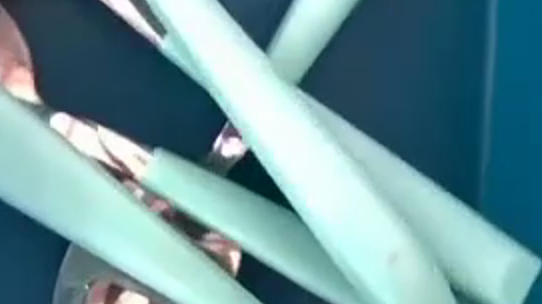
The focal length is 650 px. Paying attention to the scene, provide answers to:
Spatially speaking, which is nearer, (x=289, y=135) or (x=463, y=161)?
(x=289, y=135)

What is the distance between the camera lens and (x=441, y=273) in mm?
143

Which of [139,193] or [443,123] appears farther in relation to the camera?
[443,123]

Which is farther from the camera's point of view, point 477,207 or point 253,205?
point 477,207

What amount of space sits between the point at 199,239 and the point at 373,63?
2.60 inches

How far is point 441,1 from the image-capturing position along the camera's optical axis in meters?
0.18

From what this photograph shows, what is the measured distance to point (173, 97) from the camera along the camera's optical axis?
16.7 cm

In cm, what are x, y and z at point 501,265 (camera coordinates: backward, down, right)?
(-14.4, 2.6, 5.4)

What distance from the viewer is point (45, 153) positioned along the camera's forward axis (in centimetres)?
13.9

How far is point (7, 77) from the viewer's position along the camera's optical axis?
14.7 centimetres

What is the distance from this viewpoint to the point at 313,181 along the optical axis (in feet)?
0.45

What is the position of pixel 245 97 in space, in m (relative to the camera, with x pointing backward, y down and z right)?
(-0.141, -0.011, -0.005)

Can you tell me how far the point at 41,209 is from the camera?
0.14m

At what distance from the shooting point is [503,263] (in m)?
0.14

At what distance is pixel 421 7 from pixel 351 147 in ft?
0.17

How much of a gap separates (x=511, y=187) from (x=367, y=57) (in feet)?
0.17

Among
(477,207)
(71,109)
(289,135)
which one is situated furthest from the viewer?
(477,207)

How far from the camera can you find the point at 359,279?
0.454 feet

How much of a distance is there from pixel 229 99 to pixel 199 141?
0.03m

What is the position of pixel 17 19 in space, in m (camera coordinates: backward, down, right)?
(-0.155, -0.028, -0.054)

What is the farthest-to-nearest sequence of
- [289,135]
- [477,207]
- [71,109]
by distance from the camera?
[477,207] > [71,109] > [289,135]

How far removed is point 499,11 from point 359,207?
7.7 centimetres
